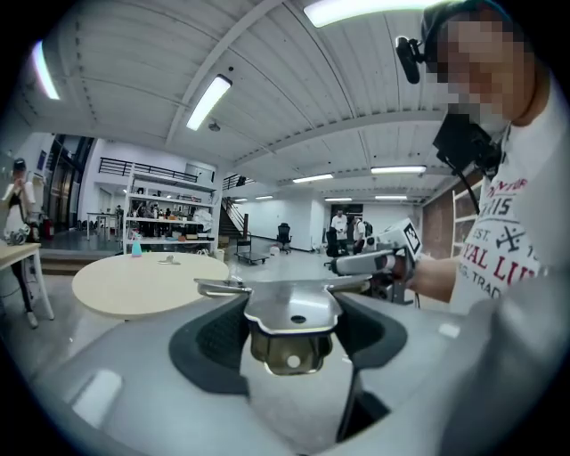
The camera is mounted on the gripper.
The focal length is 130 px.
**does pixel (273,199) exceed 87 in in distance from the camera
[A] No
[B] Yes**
[B] Yes

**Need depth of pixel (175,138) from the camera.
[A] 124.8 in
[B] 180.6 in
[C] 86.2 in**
[C] 86.2 in

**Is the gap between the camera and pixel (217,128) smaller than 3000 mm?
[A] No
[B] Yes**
[B] Yes

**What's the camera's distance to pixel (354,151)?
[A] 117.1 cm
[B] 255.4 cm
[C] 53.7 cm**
[B] 255.4 cm

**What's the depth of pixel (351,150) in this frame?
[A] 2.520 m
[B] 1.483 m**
[A] 2.520 m

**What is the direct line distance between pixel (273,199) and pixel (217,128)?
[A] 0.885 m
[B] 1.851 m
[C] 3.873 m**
[C] 3.873 m

